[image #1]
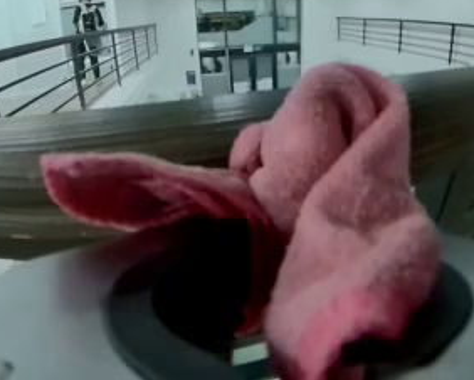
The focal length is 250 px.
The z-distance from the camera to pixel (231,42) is 6.82 m.
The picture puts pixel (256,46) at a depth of 7.01 m.
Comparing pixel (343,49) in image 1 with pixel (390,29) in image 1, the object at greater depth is pixel (343,49) in image 1.
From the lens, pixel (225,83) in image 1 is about 7.57 m away.
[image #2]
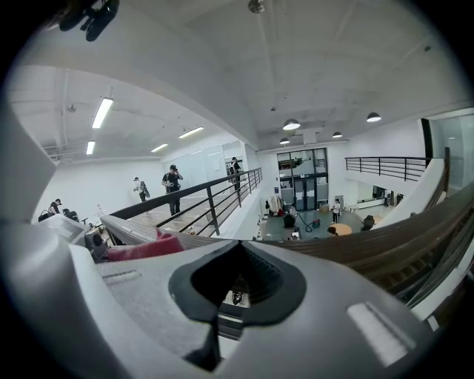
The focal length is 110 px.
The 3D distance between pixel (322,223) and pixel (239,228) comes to 6.14 m.
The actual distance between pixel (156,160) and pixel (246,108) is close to 5.84 m.
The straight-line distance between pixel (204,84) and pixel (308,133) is 5.31 m.
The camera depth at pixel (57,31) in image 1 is 3.33 m.
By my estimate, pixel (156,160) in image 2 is 5.73 m from the camera.
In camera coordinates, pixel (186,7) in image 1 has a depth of 5.75 m.
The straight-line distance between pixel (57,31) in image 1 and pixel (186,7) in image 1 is 3.84 m.
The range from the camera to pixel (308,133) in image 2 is 4.82 m.
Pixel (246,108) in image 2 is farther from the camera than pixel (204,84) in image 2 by 2.57 m.
